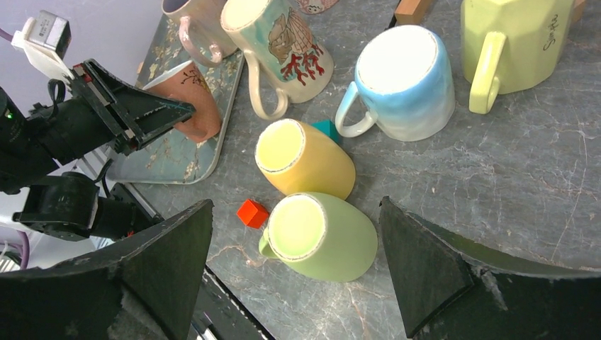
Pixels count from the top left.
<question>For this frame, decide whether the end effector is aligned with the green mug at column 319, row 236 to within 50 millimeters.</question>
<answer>no</answer>
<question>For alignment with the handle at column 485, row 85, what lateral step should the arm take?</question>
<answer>right by 16.0 centimeters</answer>
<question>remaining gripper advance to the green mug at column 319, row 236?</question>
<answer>3.0 centimeters</answer>
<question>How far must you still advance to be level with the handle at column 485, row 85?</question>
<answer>13.9 centimeters</answer>
